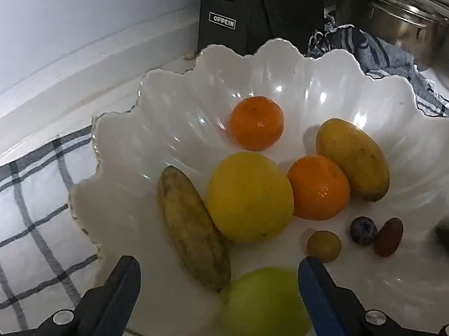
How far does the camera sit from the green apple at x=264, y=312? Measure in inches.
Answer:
It's roughly 5.2 inches from the lens.
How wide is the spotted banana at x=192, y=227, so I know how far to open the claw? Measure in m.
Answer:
0.030 metres, roughly.
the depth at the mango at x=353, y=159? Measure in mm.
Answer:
About 201 millimetres from the camera.
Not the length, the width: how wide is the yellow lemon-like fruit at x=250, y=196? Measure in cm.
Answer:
It's about 5.3 centimetres across.
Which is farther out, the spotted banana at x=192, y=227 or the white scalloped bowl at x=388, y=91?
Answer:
The more distant is the white scalloped bowl.
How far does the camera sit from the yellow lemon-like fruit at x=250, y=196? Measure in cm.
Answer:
The yellow lemon-like fruit at x=250, y=196 sits about 16.9 centimetres away.
